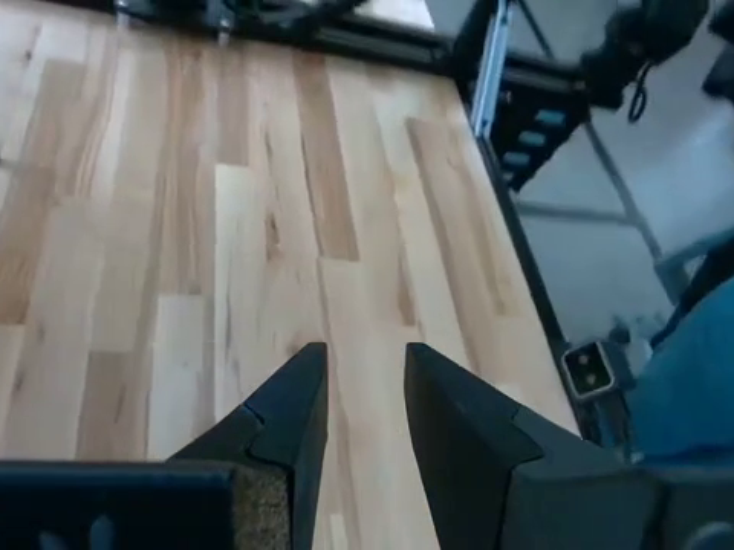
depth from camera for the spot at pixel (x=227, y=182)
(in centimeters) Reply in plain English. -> Approximately 45.9 cm.
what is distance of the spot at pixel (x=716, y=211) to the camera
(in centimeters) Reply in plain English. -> Somewhere near 248.6 cm.
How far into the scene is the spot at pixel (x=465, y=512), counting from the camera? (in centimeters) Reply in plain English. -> 7.5 cm from the camera.
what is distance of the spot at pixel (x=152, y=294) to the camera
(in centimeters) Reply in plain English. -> The depth is 37.6 cm.
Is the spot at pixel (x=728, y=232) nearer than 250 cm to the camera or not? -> Yes.
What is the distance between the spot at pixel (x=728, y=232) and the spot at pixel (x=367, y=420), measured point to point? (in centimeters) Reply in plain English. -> Best guess: 108.8 cm.
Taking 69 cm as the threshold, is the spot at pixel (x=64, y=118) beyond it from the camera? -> No.
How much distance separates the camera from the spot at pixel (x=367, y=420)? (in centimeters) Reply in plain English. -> The depth is 38.7 cm.
